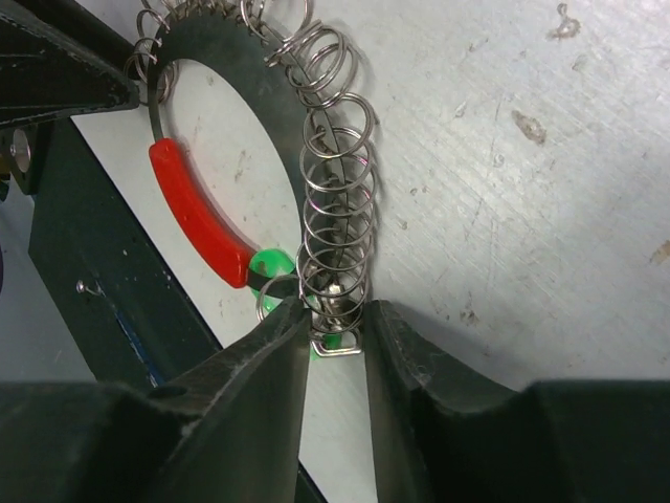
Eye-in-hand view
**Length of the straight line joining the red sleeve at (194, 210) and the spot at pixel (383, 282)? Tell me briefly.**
9.6 cm

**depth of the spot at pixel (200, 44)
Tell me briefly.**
Looks like 18.4 cm.

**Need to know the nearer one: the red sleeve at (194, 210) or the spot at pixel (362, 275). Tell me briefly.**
It looks like the spot at pixel (362, 275) is nearer.

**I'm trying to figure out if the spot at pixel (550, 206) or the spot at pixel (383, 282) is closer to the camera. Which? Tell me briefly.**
the spot at pixel (550, 206)

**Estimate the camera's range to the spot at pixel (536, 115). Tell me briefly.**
That's 11.1 cm.

